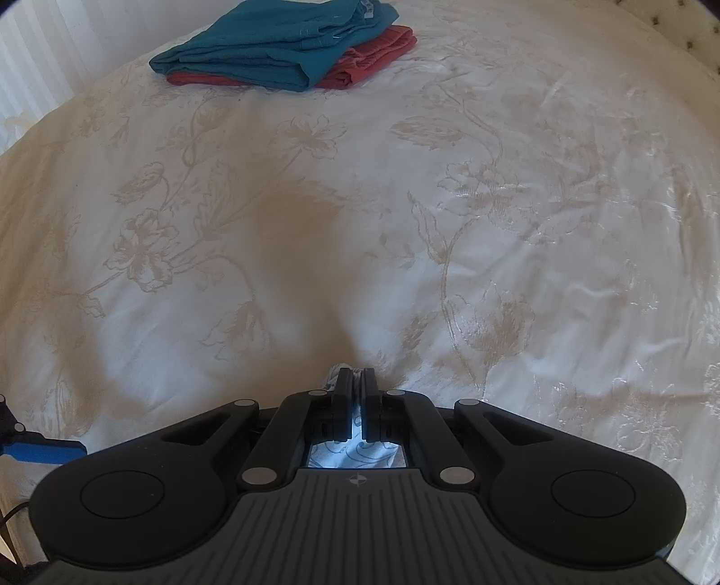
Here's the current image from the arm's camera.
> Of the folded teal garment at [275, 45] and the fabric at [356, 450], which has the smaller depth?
The fabric
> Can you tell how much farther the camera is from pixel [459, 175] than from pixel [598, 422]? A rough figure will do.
Roughly 79 millimeters
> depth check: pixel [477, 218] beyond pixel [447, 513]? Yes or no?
Yes
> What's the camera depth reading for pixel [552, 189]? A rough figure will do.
Roughly 224 millimeters
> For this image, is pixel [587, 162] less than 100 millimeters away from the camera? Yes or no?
No
